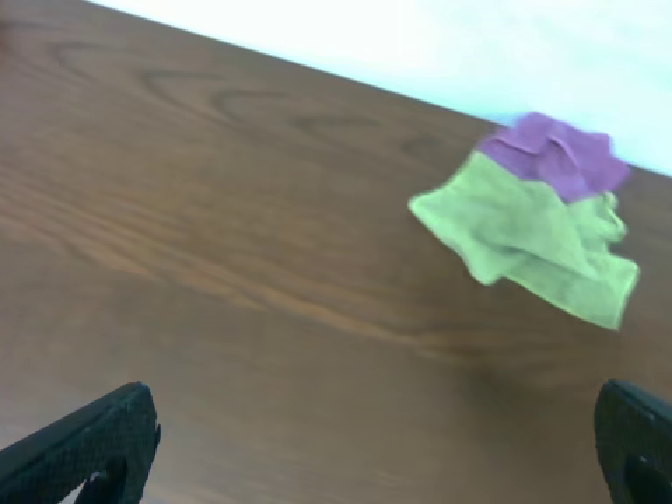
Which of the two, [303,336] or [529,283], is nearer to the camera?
[303,336]

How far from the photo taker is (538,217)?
0.471 m

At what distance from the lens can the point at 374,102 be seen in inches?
23.45

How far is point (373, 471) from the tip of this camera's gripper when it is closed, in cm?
32.0

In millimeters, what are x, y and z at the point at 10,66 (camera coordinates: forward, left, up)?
(550, 377, 216)

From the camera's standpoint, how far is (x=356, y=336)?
1.424 feet

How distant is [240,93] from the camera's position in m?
0.574

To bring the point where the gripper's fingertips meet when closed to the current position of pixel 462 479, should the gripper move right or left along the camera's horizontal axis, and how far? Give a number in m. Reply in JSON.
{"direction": "right", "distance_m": 0.102}

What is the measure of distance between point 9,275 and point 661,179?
77.0 cm

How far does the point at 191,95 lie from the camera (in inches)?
22.14

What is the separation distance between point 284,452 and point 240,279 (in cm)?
16.5

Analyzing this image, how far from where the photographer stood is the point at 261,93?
0.579 meters

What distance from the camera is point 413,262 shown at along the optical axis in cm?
48.2

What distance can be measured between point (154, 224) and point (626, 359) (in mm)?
506

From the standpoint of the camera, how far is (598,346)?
18.00 inches

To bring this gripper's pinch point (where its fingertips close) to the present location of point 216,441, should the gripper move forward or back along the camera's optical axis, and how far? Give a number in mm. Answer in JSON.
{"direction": "forward", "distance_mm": 282}

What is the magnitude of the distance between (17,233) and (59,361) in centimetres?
14.0

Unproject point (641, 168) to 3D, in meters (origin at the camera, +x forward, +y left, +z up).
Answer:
(0.598, -0.425, 0.116)

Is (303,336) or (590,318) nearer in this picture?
(303,336)

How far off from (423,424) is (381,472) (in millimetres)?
55

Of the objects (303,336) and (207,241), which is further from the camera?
(207,241)

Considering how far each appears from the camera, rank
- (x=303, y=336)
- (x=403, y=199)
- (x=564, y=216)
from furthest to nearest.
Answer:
1. (x=403, y=199)
2. (x=564, y=216)
3. (x=303, y=336)

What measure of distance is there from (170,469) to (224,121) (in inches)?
14.75

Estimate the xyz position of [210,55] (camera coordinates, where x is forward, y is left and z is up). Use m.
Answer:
(0.602, 0.162, 0.257)

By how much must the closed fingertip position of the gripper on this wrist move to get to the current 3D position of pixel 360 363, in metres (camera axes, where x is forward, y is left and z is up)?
(0.327, -0.017, -0.069)

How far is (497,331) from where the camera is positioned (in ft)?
1.488

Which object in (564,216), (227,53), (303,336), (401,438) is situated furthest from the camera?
(227,53)
